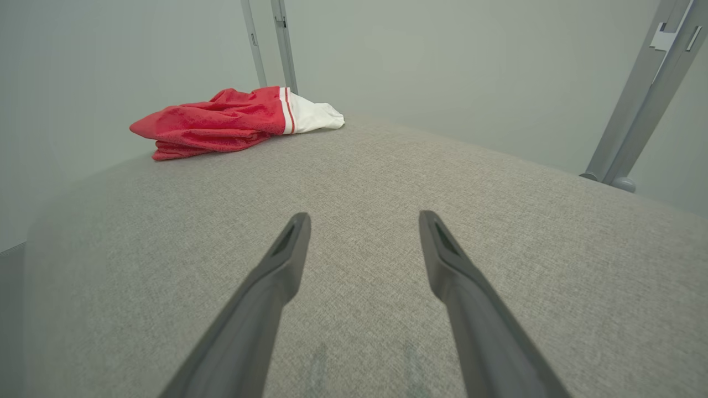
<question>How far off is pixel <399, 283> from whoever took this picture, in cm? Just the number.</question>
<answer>17.9</answer>
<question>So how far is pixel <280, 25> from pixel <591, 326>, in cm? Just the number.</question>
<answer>111.4</answer>
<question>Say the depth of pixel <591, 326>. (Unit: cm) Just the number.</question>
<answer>14.7</answer>
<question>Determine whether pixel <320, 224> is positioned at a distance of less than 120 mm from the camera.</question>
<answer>No</answer>
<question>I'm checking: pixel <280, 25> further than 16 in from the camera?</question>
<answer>Yes</answer>
